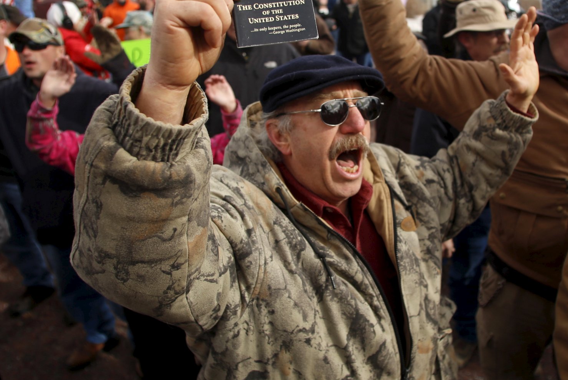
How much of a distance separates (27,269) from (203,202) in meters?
4.08

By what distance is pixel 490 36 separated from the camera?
352 centimetres

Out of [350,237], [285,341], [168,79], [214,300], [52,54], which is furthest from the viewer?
[52,54]

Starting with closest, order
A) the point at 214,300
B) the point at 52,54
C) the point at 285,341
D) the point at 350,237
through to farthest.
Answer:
the point at 214,300 → the point at 285,341 → the point at 350,237 → the point at 52,54

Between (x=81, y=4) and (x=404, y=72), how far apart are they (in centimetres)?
1592

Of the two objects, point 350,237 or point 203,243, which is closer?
point 203,243

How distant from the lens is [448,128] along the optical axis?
3.37 m

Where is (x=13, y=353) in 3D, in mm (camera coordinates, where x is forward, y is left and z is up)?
(3952, 2082, -1262)

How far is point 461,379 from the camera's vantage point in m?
3.22

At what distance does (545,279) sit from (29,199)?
3108mm

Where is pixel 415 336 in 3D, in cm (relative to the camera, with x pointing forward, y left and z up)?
(156, -45, -49)

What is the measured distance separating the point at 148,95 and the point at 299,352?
822 millimetres

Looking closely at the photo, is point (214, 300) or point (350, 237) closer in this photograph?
point (214, 300)

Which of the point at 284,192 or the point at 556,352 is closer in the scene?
the point at 284,192

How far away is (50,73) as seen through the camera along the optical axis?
269 centimetres

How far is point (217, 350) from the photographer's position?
1334 millimetres

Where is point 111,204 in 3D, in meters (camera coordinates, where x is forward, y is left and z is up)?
(0.95, 0.33, -0.02)

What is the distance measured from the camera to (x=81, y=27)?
26.5ft

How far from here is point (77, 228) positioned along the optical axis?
3.46 feet

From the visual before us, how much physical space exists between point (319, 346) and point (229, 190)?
515 millimetres

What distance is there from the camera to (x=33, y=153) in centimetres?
316

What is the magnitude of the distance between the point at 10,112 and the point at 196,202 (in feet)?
9.22

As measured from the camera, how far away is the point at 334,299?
4.53 ft
